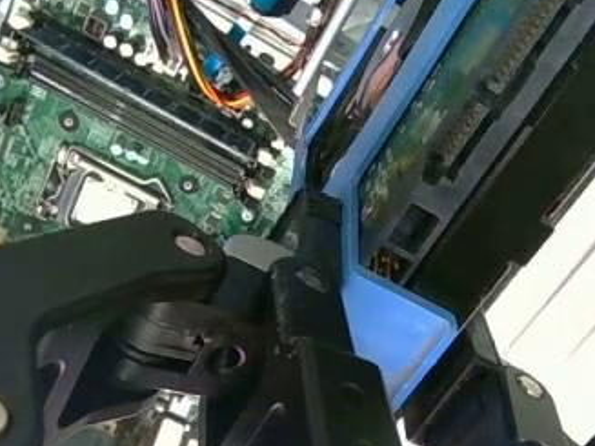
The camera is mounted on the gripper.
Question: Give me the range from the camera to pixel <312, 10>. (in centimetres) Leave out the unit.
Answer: 34.3

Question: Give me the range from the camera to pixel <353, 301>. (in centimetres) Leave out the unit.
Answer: 12.8

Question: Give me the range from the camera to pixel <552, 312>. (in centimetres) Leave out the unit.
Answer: 47.0

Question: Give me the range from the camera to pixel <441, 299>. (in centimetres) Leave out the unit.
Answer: 13.6

